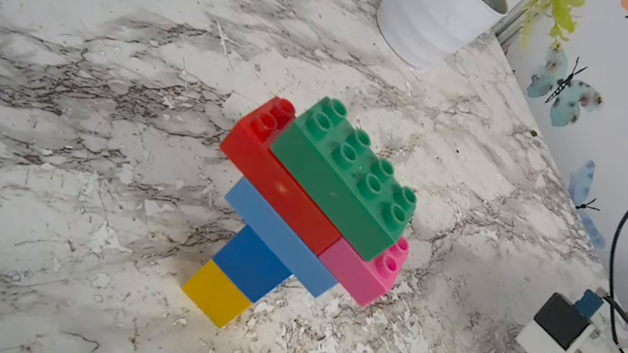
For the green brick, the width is 3.3 cm.
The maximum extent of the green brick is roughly 6.3 cm.
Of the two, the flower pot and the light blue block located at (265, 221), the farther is the flower pot.
